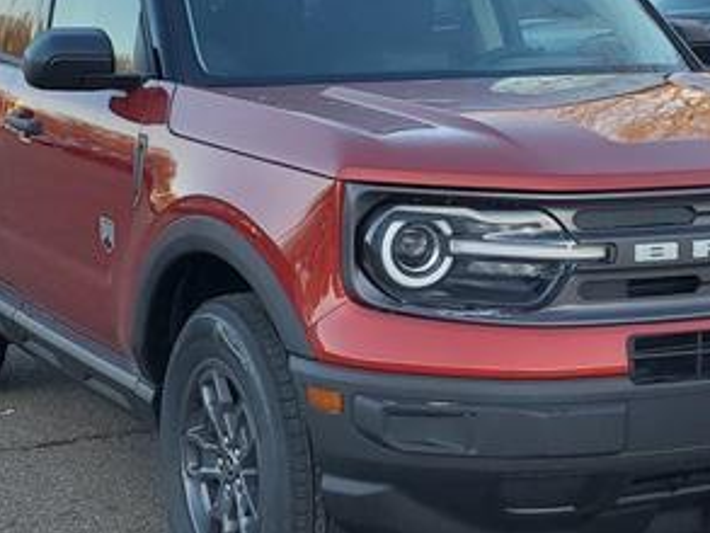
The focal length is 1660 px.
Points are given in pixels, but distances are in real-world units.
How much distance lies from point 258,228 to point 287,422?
0.45 meters

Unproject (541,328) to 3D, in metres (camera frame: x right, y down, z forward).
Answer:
(0.39, 0.13, 3.49)

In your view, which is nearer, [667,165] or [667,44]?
[667,165]

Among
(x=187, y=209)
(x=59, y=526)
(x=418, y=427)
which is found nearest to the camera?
(x=418, y=427)

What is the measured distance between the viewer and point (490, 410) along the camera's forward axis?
344cm

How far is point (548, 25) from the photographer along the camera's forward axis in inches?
200

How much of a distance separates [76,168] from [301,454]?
1511 mm

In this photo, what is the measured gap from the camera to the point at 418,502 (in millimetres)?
3559

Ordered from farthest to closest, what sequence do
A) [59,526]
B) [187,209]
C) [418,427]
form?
[59,526]
[187,209]
[418,427]

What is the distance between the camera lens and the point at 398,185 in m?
3.56

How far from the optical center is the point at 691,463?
3.51 metres

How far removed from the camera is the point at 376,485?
357 centimetres

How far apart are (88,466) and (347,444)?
7.28 ft

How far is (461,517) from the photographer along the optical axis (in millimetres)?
3575

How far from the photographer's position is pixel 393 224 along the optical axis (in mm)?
3577

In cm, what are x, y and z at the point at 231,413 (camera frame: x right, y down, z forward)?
(-30, 36, 413)

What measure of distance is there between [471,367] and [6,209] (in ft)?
8.41

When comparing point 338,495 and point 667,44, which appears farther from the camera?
point 667,44

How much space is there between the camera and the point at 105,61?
447cm

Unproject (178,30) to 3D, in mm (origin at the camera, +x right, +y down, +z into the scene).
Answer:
(-488, -653, 4608)

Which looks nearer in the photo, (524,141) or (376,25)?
(524,141)

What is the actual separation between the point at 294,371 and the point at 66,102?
1683 mm

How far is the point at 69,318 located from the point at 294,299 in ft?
5.19
